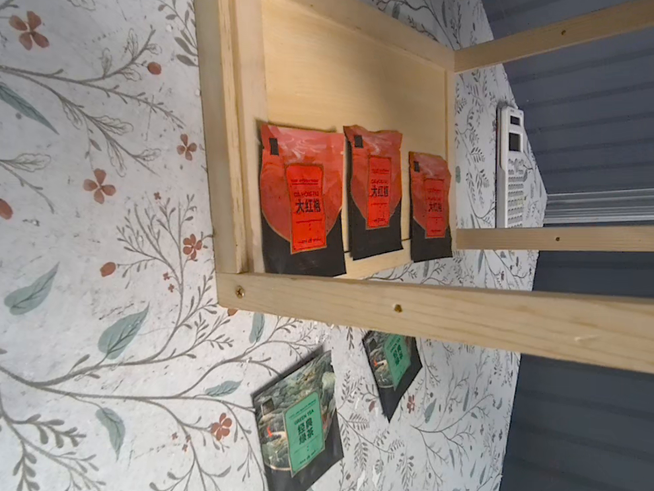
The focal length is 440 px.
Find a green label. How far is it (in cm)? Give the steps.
Location: (306, 444)
Endpoints: (301, 399), (308, 462)
Size in pixels = √((308 − 301)² + (462 − 399)²) = 63 px
Actual size ≈ 4.7 cm
Distance = focal length × actual size / size in pixels = 440 × 4.7 / 63 = 32.8 cm
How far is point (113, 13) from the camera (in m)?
0.207
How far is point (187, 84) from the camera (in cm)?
23.8
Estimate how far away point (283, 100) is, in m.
0.262
